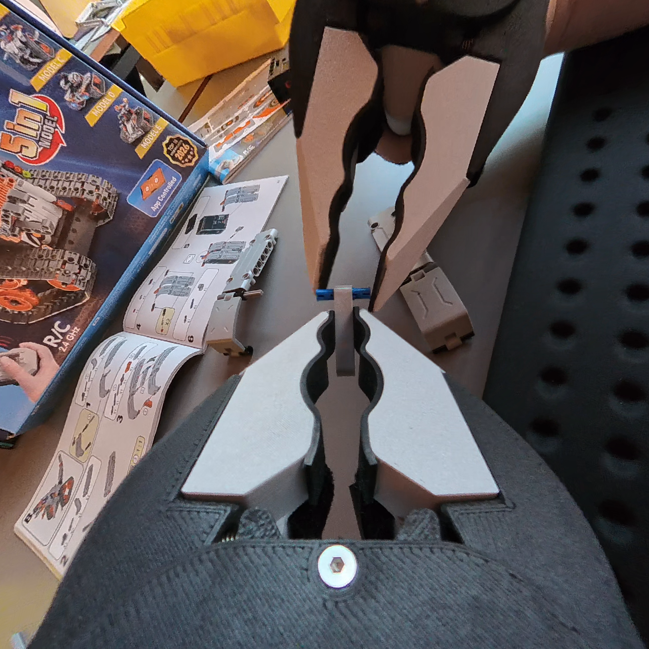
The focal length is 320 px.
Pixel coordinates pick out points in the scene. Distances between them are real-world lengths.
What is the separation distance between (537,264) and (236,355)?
197 millimetres

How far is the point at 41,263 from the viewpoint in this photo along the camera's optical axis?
295 mm

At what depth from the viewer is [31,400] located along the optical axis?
286mm

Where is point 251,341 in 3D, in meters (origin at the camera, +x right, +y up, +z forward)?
(-0.054, -0.014, 0.247)

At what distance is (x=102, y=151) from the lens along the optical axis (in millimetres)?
317

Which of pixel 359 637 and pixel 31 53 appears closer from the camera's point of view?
pixel 359 637

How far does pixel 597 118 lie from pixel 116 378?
372mm

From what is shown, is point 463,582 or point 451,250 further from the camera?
point 451,250

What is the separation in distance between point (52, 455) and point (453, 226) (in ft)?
1.26

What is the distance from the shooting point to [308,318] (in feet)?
0.76

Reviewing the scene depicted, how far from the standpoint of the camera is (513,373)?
0.439 ft

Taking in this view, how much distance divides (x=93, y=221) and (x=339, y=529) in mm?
327

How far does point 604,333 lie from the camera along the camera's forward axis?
123mm

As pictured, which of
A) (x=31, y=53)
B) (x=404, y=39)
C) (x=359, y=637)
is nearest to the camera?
(x=359, y=637)

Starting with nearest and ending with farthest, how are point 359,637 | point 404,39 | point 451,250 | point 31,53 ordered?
point 359,637 → point 404,39 → point 451,250 → point 31,53

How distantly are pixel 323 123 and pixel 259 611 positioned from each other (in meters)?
0.15

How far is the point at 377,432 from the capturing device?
7.5 centimetres

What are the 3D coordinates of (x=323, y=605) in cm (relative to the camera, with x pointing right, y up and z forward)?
(0.0, -4.0, 4.4)

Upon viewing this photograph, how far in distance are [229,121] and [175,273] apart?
0.776ft

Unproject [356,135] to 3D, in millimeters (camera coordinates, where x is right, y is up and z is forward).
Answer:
(14, 79, 139)

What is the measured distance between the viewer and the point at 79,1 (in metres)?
1.54

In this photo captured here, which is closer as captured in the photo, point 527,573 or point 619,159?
point 527,573

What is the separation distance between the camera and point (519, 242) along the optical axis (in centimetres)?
17.0
